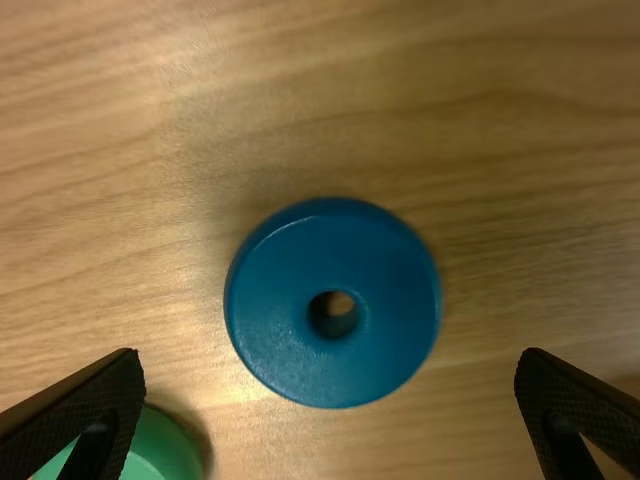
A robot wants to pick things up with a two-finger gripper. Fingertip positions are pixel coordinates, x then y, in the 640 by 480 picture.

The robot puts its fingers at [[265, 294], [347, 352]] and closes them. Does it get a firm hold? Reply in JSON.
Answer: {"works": false, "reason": "too_narrow"}

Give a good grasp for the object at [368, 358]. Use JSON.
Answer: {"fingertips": [[199, 295], [467, 295]]}

